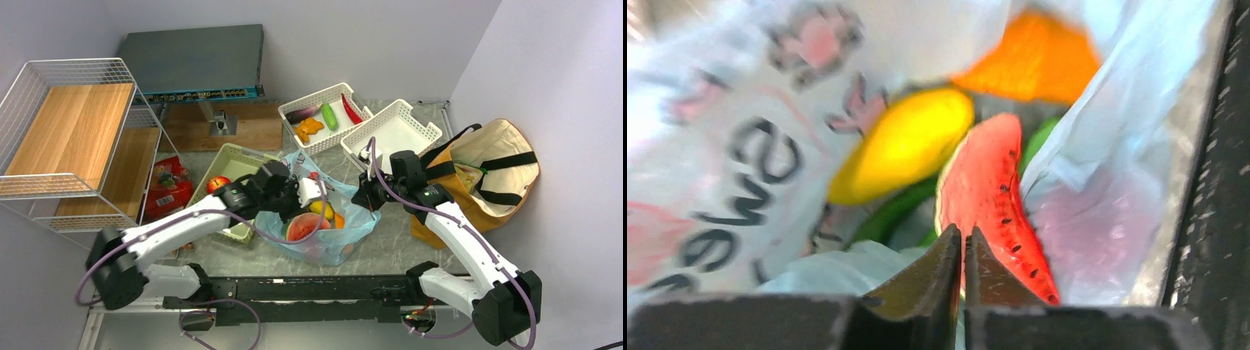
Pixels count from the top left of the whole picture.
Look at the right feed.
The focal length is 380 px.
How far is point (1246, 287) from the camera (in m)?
0.275
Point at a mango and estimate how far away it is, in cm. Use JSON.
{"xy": [902, 143], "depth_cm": 24.7}
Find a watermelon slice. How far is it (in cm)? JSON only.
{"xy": [986, 187], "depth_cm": 22.0}
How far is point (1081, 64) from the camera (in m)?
0.248
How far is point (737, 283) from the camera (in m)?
0.185
